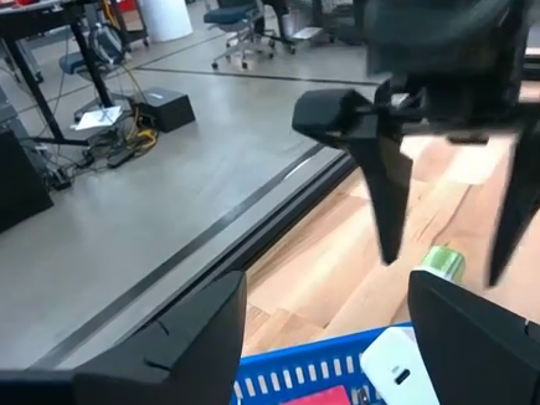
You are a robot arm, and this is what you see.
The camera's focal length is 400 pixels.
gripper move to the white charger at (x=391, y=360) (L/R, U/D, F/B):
Right 3.2 cm, down 6.3 cm, forward 4.5 cm
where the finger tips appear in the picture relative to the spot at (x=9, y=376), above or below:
Above
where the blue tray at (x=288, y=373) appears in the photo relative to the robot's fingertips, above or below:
Below
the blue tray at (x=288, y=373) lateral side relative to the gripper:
Left
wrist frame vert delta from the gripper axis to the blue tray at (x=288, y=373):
Down 9.1 cm
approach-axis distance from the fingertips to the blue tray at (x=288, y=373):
6.9 cm
